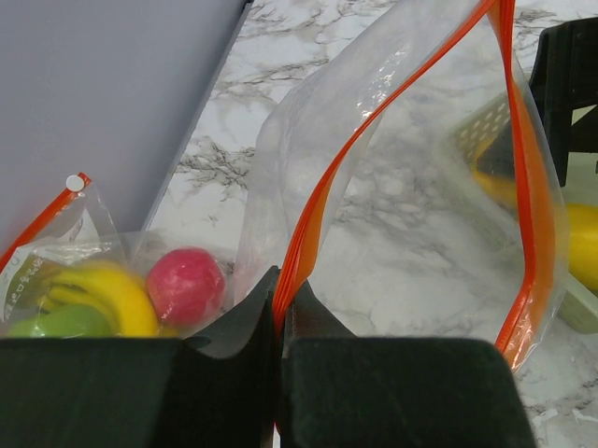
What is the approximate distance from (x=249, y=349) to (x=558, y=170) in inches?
9.96

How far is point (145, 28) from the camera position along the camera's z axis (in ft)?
1.470

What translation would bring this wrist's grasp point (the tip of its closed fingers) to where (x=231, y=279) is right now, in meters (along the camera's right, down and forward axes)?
(-0.073, 0.039, 0.266)

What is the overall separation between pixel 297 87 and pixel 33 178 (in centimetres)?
33.0

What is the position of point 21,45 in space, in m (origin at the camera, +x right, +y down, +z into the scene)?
(-0.254, -0.166, 0.328)

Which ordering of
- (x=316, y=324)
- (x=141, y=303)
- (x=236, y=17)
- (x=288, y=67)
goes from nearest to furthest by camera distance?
(x=316, y=324) → (x=141, y=303) → (x=288, y=67) → (x=236, y=17)

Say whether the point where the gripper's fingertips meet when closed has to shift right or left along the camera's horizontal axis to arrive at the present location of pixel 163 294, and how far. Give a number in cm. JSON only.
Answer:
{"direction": "left", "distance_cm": 12.5}

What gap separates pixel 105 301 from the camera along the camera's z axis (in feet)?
1.127

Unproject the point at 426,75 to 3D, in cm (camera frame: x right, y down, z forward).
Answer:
(15.7, -19.5, 46.0)

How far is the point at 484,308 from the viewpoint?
1.127ft

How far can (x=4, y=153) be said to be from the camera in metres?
0.332

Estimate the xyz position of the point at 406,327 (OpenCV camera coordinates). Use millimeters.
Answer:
(101, 95, 353)

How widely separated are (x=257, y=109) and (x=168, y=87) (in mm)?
127

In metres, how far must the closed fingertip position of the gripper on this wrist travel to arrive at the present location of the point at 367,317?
0.238

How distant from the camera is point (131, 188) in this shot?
47.8 cm

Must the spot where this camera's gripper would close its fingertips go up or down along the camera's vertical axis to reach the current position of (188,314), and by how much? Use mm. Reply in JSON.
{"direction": "down", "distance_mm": 62}

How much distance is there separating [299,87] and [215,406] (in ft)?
1.652

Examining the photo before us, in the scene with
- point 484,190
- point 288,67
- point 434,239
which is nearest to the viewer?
point 484,190

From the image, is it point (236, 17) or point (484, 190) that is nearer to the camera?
point (484, 190)

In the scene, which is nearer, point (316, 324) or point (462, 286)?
point (316, 324)

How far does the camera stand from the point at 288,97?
49.1 centimetres

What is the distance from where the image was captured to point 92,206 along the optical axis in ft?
1.192

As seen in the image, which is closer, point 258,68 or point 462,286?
point 462,286

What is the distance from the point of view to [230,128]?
1.647 ft

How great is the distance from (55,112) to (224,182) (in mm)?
191

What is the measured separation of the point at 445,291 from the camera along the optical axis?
357 millimetres

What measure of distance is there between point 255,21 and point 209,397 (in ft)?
2.106
